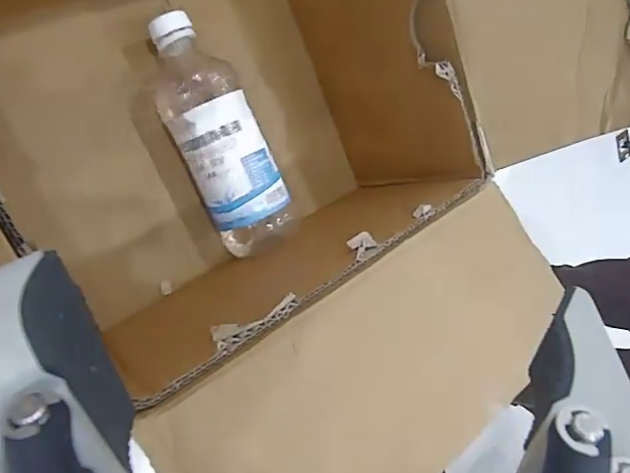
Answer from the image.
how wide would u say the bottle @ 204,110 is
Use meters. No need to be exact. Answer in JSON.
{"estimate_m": 0.06}
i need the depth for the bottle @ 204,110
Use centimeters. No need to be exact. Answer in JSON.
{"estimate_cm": 33}
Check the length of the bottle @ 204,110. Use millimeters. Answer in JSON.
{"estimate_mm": 177}
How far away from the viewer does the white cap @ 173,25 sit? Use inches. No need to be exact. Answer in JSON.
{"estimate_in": 13}
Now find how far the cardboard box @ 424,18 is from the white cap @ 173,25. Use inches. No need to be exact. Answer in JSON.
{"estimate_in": 7}
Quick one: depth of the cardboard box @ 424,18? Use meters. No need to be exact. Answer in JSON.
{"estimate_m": 0.33}
